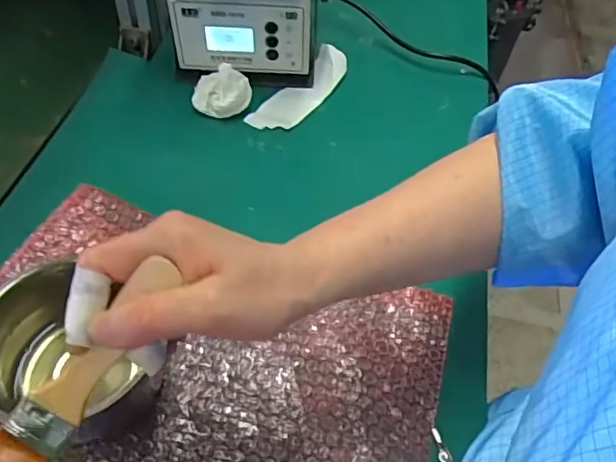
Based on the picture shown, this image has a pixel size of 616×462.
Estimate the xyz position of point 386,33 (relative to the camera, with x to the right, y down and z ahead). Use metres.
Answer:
(0.101, -0.253, 0.685)

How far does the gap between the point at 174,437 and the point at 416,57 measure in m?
0.514

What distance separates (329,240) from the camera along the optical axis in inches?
10.93

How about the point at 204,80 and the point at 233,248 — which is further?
the point at 204,80

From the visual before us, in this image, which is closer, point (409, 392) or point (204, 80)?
point (409, 392)

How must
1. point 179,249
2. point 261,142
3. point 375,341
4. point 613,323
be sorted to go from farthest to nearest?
point 261,142
point 375,341
point 179,249
point 613,323

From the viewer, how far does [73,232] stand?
1.473 ft

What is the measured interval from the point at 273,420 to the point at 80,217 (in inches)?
9.22

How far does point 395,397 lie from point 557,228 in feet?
0.574

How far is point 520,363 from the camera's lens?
125.8 cm

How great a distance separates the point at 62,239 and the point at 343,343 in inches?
9.72

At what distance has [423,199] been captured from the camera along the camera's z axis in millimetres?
301

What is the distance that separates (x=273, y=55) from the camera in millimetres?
609

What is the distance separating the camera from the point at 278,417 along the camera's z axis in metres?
0.388

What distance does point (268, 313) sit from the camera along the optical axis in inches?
9.66

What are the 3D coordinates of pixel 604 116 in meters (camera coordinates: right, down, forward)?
(0.139, -0.054, 0.250)

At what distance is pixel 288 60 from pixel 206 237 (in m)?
0.418

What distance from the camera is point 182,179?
21.90 inches

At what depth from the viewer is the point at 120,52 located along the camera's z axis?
642mm

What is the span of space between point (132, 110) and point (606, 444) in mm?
548

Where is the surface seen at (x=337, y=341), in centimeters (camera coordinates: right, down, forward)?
(2.3, 8.7, 42.0)

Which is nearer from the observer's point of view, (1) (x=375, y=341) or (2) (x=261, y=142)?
(1) (x=375, y=341)

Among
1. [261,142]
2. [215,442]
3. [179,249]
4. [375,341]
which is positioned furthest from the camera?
[261,142]
